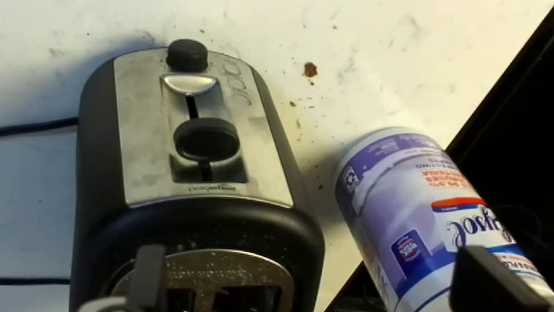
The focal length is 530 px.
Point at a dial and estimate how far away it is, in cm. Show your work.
Position in the image: (188, 55)
Endpoints: (167, 56), (207, 56)
Apparent size = 207 - 167 = 40 px
Actual size ≈ 2.7 cm
Depth = focal length · actual size / apparent size = 530 · 2.7 / 40 = 35.8 cm
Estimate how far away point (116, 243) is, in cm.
27.6
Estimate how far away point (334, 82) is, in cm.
43.7
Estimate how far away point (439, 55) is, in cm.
43.8
